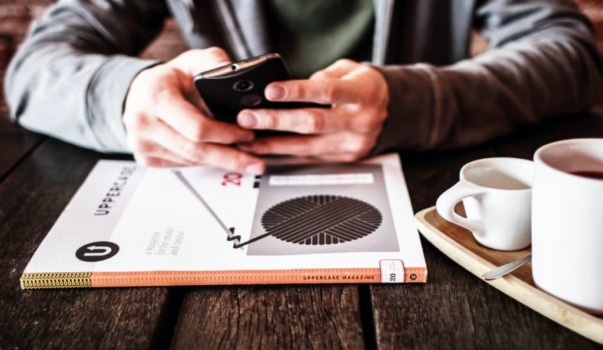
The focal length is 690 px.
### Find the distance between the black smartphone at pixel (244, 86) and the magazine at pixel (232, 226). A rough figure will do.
11 centimeters

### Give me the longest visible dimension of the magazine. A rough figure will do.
27 centimeters

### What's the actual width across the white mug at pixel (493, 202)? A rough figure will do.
6 centimeters

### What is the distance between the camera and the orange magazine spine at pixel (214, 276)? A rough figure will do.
45 centimeters

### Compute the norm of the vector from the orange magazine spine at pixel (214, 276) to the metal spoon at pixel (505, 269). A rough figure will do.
19 centimeters

